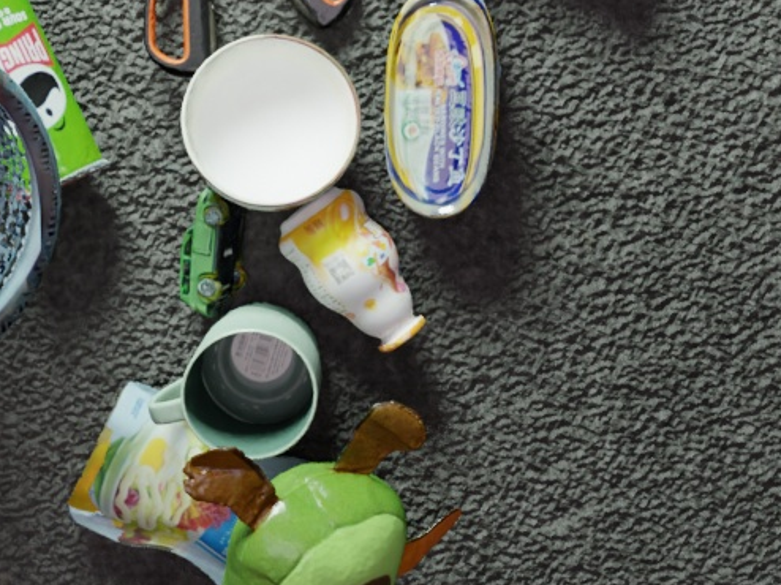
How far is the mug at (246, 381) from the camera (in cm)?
93.1
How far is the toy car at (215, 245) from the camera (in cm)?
95.8
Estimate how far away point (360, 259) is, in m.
0.911
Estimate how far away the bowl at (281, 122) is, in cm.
93.5
